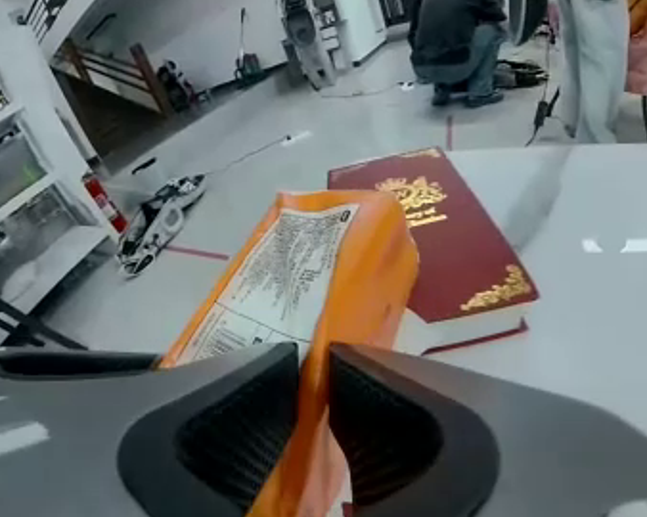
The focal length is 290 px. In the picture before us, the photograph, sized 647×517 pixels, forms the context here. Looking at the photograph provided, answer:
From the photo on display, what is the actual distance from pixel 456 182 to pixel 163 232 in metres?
1.450

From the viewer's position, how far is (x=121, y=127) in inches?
138.20

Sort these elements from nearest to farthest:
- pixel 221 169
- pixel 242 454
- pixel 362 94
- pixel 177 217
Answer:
pixel 242 454, pixel 177 217, pixel 221 169, pixel 362 94

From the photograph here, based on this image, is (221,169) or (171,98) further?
(171,98)

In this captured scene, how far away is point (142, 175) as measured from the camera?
71.49 inches

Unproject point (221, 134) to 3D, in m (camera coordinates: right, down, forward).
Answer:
(-1.081, -1.265, 2.727)

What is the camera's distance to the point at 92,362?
0.385ft

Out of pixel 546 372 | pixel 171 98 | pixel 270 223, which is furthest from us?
pixel 171 98

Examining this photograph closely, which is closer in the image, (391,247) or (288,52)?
(391,247)

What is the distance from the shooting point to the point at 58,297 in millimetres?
1365

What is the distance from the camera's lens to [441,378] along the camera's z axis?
0.084 meters

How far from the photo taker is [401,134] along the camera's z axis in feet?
4.934

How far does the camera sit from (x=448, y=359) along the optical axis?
238 millimetres

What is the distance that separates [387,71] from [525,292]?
10.712ft

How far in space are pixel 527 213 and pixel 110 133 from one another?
4866 mm

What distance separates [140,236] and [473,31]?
2163mm

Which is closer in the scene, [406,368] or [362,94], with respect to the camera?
[406,368]

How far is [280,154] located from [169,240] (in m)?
0.902

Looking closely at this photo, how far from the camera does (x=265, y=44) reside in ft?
11.782

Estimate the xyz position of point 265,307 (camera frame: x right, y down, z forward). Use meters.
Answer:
(-0.028, 0.024, 0.140)

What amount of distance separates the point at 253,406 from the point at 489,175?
1.376 feet

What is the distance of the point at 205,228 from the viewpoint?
55.20 inches

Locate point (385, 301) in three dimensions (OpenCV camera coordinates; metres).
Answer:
(0.029, 0.021, 0.137)
